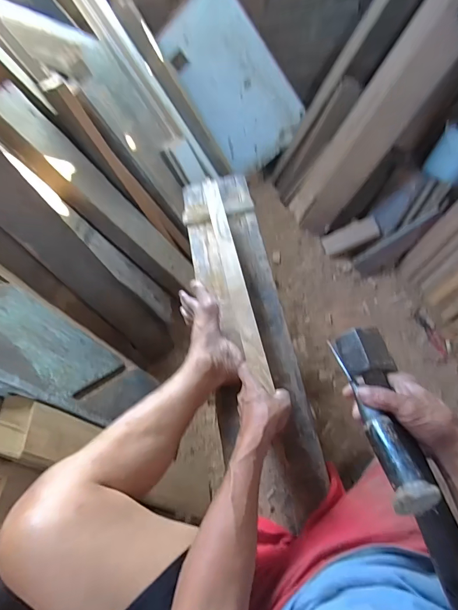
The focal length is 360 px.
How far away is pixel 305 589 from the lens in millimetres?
420

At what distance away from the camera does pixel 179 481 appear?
0.91 m

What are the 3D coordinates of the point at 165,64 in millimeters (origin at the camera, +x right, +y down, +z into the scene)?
(-223, -846, 1253)

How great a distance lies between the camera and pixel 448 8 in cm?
98.3

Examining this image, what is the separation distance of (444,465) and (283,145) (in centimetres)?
149.3

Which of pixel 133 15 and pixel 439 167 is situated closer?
pixel 133 15

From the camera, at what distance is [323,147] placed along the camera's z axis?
1.42 m

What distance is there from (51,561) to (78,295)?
0.70 meters

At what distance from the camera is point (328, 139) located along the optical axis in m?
1.39

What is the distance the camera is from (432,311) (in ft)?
4.56

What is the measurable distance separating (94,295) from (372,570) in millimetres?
899

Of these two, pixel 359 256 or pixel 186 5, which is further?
pixel 359 256

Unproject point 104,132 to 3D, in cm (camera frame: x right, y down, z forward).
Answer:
(-38.7, -53.5, 110.3)

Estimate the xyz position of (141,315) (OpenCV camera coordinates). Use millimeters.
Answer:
(-300, 37, 1226)

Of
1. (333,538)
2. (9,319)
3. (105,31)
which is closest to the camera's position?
(333,538)

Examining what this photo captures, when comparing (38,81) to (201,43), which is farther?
(201,43)

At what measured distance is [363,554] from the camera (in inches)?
17.83

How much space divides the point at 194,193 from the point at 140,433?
27.50 inches

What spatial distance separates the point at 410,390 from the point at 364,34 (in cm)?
128.1

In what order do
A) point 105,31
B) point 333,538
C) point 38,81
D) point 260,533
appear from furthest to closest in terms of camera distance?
point 105,31
point 38,81
point 260,533
point 333,538

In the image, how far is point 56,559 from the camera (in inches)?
15.45

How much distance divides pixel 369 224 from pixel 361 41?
2.067 ft

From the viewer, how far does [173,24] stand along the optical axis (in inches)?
48.61
